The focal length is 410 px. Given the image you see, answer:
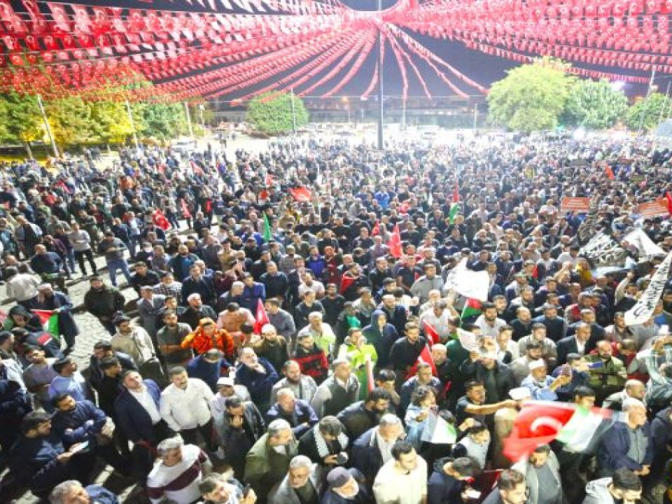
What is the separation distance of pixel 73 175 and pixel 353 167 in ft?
54.6

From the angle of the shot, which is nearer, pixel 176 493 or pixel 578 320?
pixel 176 493

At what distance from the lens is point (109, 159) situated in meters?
45.0

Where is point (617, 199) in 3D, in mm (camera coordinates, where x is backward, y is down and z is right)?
(-13558, -1809, 9798)

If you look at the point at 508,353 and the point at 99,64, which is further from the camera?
the point at 99,64

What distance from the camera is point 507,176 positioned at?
17991 millimetres

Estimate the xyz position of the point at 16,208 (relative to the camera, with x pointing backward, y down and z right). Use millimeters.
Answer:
(-13953, -1356, -9999)

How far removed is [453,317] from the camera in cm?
617

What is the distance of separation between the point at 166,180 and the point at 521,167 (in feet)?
61.3

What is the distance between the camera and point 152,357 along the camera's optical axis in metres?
6.12

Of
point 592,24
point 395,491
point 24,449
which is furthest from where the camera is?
point 592,24

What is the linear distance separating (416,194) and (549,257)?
23.4 ft

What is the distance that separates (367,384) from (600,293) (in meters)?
4.55

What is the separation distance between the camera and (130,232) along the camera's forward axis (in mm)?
12850

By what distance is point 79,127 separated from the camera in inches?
1736

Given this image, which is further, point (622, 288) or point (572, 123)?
point (572, 123)

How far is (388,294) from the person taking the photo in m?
7.02

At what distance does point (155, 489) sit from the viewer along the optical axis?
3816 millimetres

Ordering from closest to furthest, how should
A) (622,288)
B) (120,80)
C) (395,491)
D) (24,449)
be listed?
(395,491) → (24,449) → (622,288) → (120,80)

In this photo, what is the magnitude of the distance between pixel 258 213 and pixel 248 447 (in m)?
10.1

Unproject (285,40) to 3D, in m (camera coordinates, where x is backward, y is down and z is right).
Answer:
(-16.92, -8.55, -1.98)

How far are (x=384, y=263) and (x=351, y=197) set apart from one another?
26.5 feet

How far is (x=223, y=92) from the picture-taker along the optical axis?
118 ft
